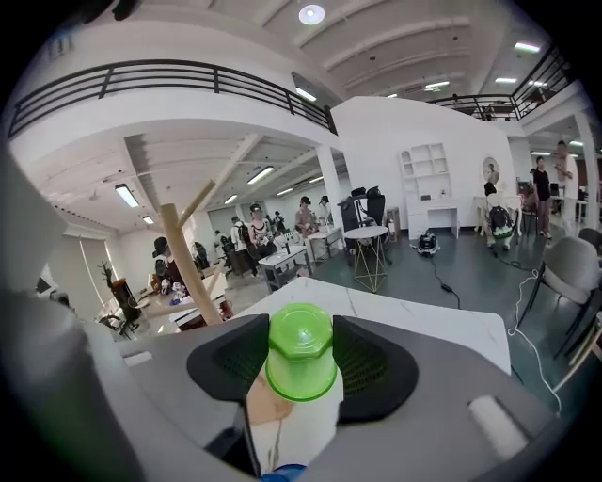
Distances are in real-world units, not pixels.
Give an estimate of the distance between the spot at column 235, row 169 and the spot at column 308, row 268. About 309 cm apart.
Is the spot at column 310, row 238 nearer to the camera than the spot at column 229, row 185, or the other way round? Closer: the spot at column 310, row 238
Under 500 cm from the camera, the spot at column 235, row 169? yes
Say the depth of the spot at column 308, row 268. Looks like 236 cm.
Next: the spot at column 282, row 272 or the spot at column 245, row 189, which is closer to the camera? The spot at column 282, row 272 is nearer the lens.
